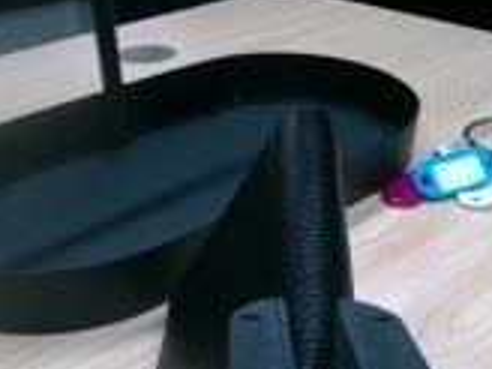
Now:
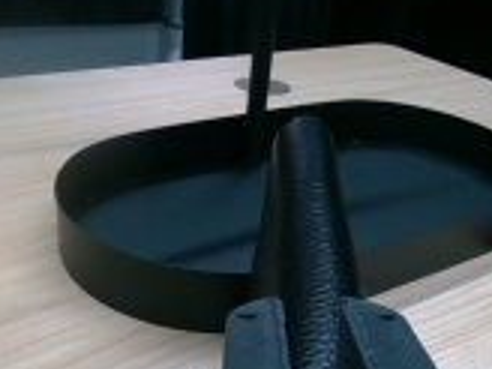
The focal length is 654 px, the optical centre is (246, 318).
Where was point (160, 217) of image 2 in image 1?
[21, 215]
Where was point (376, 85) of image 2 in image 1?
[267, 34]
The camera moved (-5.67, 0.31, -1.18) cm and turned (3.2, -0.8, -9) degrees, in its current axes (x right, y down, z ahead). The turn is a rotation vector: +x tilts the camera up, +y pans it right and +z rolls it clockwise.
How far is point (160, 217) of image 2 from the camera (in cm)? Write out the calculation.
Same point in image 1: (21, 215)
Lens distortion: small
Corrected for the turn = (21, 215) rotated by (-3.2, 0.8, 9) degrees = (49, 220)
Parallax in x = 49 - 160 = -111 px
Pixels from centre = 49 - 246 = -197 px
Depth = (focal length · move right - pixels from centre · move ahead) / parallax = (654 · (-5.67) - (-197) · (-1.18)) / (-111) = (-3708.18 - 232.46) / (-111) = -3940.64 / (-111) = 35.5 cm
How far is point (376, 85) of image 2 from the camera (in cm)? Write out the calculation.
Same point in image 1: (267, 34)
Lens distortion: small
Corrected for the turn = (267, 34) rotated by (-3.2, 0.8, 9) degrees = (316, 83)
Parallax in x = 316 - 376 = -60 px
Pixels from centre = 316 - 246 = 70 px
Depth = (focal length · move right - pixels from centre · move ahead) / parallax = (654 · (-5.67) - 70 · (-1.18)) / (-60) = (-3708.18 - (-82.6)) / (-60) = -3625.58 / (-60) = 60.4 cm
